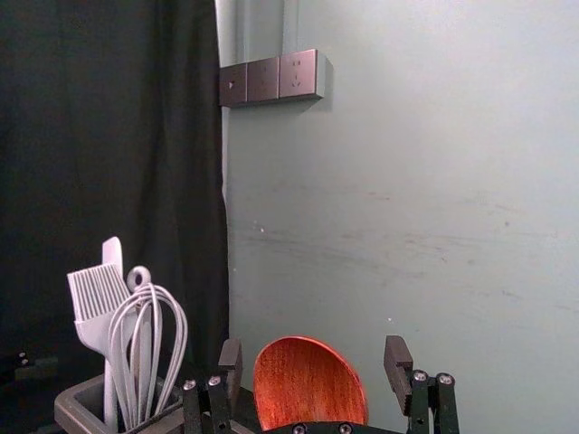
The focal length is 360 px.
| proximity winner the surface at (x=244, y=380) vs the surface at (x=367, y=22) | the surface at (x=367, y=22) |
| point-to-point distance the surface at (x=47, y=305)–the surface at (x=244, y=380) | 49.9 centimetres |
| depth to the surface at (x=47, y=305) | 73.2 centimetres |
| the surface at (x=66, y=256) range from camera | 73.9 centimetres |
